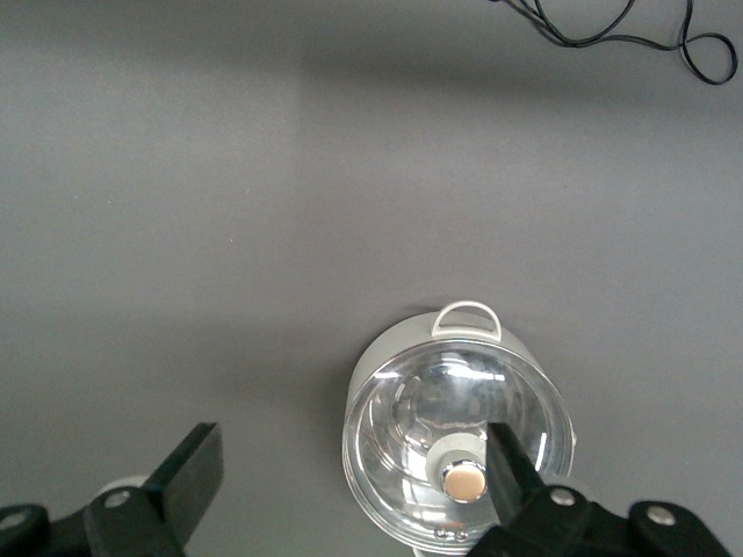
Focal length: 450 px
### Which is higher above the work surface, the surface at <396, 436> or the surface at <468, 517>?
surface at <468, 517>

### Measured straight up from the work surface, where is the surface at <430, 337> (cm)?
12.0

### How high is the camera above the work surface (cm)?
56.7

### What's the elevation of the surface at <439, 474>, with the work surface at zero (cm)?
18.3

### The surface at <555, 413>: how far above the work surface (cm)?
12.0

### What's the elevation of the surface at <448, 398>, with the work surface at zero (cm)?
2.4

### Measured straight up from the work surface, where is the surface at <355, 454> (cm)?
12.6

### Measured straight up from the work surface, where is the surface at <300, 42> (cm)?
0.0

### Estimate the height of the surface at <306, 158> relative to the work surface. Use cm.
0.0

